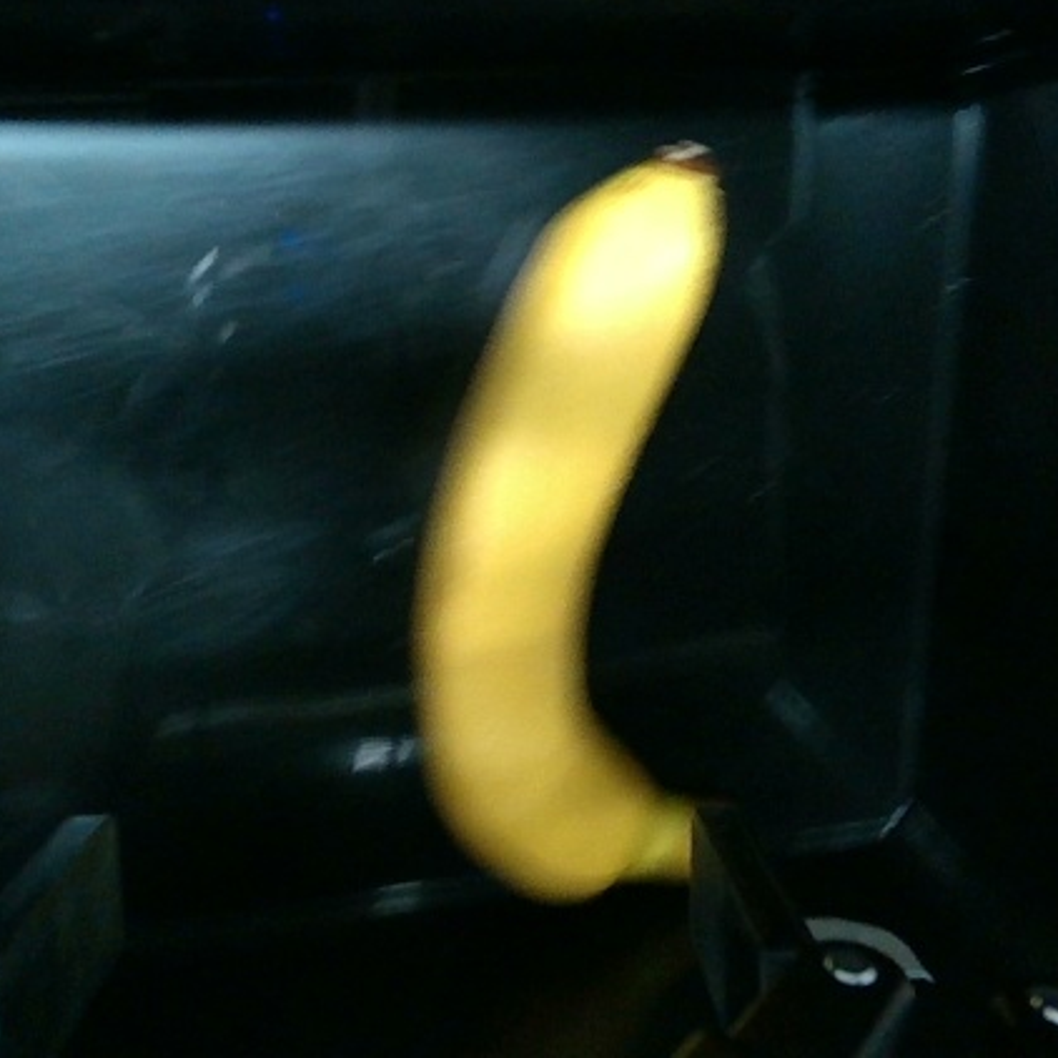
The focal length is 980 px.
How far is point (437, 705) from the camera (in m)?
0.225
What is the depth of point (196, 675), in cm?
24.6
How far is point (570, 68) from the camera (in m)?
0.219
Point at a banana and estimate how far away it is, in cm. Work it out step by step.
Position in the image: (540, 793)
Edge pixels: (542, 898), (582, 197)
Size in pixels = √((582 - 542)² + (898 - 197)²) = 702 px
True size ≈ 17.4 cm
Distance from the camera = focal length × true size / size in pixels = 980 × 17.4 / 702 = 24.3 cm
